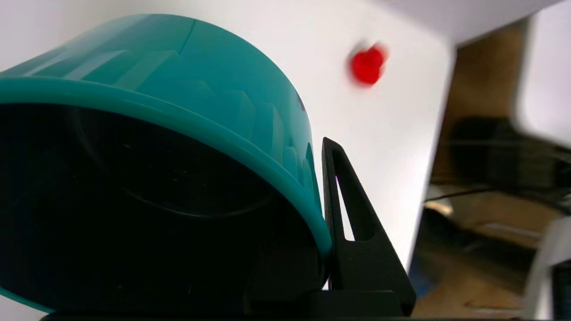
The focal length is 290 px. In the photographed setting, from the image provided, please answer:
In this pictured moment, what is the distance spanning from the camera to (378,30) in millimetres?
430

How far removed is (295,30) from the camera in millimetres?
385

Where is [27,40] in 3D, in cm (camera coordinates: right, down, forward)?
(-26.0, -12.1, 28.6)

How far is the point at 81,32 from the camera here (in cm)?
30.2

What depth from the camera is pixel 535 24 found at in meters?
0.555

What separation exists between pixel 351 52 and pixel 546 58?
448 mm

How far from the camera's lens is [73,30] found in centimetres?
30.0

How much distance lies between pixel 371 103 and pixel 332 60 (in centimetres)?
8.4

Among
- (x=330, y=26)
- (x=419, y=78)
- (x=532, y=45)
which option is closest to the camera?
(x=330, y=26)

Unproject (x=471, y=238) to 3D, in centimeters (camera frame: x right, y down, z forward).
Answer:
(79.4, 33.0, 124.0)

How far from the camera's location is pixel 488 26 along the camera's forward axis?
427 mm

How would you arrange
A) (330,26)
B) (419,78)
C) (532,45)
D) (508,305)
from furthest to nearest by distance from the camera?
(508,305), (532,45), (419,78), (330,26)

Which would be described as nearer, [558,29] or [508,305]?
[558,29]

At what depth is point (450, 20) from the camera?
41.5 centimetres

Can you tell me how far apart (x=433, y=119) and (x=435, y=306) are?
4.349 feet

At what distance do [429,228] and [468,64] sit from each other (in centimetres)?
85.9

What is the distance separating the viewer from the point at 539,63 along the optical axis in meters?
0.559

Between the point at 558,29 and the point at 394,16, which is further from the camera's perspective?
the point at 558,29

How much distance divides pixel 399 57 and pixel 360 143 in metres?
0.153

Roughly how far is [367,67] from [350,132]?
90mm

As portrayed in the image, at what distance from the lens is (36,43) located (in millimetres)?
289

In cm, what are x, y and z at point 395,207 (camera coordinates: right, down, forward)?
(16.2, 6.9, 43.6)
